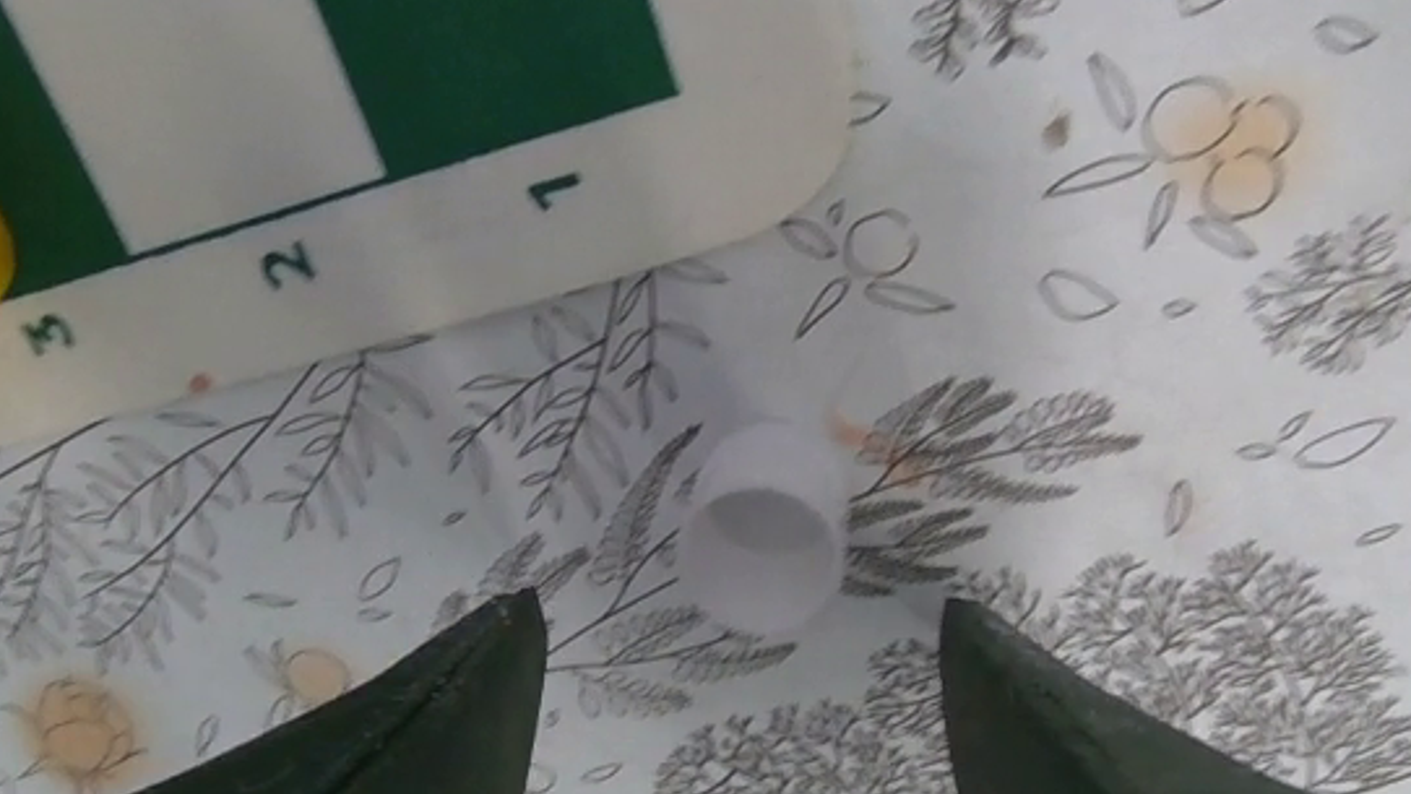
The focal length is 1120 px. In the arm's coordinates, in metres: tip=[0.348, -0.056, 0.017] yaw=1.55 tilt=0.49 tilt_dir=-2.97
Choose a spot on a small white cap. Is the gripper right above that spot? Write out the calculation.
Small white cap: pixel (769, 508)
Going straight down, the gripper lands at: (733, 613)
Gap right in the picture ≈ 0.005 m
Gap up in the picture ≈ 0.015 m
Picture right, in the arm's axes = (cos(yaw), sin(yaw)) = (cos(1.55), sin(1.55)) = (0.021, 1.000)
Picture up, in the arm's axes = (-sin(yaw), cos(yaw)) = (-1.000, 0.021)
Move = gap right × picture right + gap up × picture up = 0.005 × (0.021, 1.000) + 0.015 × (-1.000, 0.021) = (-0.015, 0.005) m
New position = tip + move = (0.348, -0.056) + (-0.015, 0.005) = (0.333, -0.051) m
Length of the move = √((-0.015)² + 0.005²) = 0.016 m
Lined up (within 0.02 m)? 0.016 < 0.02, so yes
